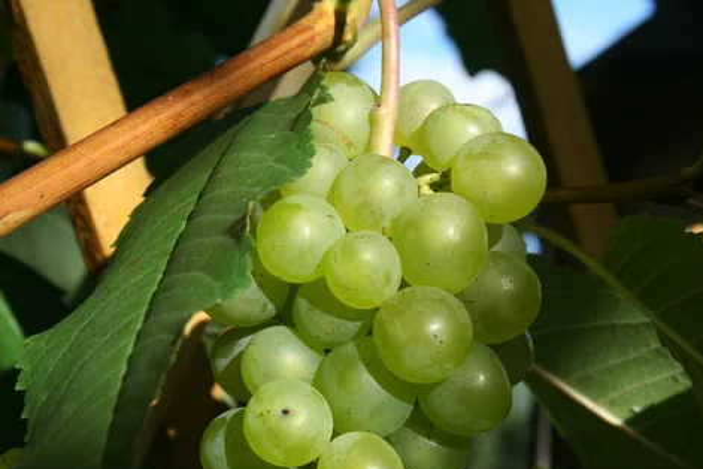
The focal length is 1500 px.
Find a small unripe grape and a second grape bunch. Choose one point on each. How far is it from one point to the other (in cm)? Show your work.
Small unripe grape: at (441, 242), depth: about 26.0 cm
Second grape bunch: at (375, 324), depth: about 26.4 cm
Offset in the image plane: about 1.8 cm
Depth offset = 26.4 - 26.0 = 0.4 cm
Total distance = sqrt(offset in the image plane^2 + depth offset^2) = sqrt(1.8^2 + 0.4^2) = 1.8 cm
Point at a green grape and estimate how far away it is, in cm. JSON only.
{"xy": [363, 390], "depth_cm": 26.4}
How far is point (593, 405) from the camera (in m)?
0.376
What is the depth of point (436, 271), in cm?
26.2
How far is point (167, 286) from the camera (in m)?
0.239
